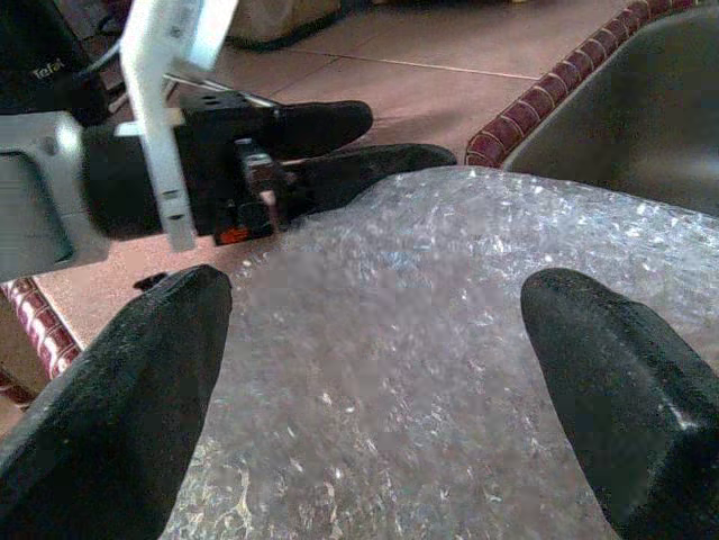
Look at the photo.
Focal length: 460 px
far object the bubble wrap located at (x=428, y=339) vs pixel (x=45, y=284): pixel (x=45, y=284)
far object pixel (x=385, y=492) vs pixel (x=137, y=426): pixel (x=385, y=492)
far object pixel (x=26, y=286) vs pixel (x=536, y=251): pixel (x=26, y=286)
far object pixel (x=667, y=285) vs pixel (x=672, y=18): pixel (x=672, y=18)
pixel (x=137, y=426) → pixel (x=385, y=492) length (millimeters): 62
